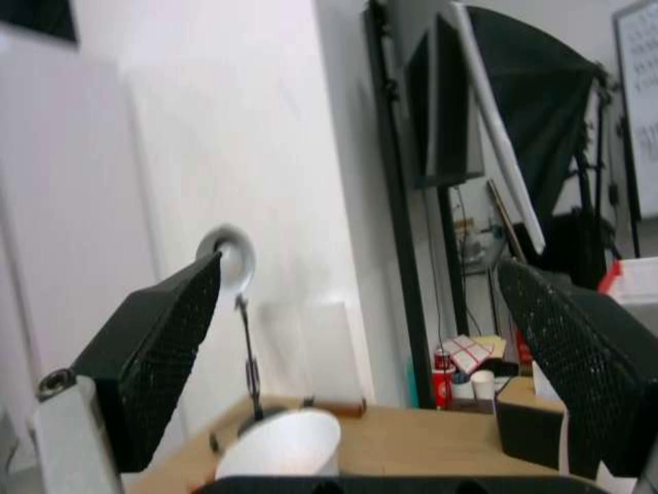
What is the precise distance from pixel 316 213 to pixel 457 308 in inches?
29.65

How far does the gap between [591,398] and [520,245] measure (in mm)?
2623

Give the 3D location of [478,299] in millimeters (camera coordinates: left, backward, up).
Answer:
(-773, -1729, -188)

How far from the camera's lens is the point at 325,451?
0.632 meters

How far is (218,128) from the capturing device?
1.051m

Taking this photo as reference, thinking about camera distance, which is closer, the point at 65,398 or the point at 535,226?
the point at 65,398

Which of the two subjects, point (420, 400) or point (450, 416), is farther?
point (420, 400)

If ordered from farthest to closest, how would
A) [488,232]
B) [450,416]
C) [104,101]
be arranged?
[488,232] → [104,101] → [450,416]

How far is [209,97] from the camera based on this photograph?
3.456ft

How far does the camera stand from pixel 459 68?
105.9 centimetres

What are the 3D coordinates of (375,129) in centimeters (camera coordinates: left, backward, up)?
(-13.9, -100.7, 27.7)

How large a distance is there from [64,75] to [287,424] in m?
1.100

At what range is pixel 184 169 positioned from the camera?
116.3cm

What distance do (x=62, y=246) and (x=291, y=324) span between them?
0.737 metres

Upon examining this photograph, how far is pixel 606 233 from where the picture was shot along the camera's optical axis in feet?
5.174

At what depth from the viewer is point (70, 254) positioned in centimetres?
103.8

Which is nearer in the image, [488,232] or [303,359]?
[303,359]

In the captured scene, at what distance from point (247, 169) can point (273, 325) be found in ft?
1.215

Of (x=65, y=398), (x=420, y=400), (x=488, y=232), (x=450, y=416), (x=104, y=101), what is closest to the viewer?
(x=65, y=398)

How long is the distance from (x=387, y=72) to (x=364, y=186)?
0.230 m

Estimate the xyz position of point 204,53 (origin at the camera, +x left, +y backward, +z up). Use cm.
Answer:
(39.4, -103.7, 46.7)

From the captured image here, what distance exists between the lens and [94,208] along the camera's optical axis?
3.645 ft

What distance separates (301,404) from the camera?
975 millimetres
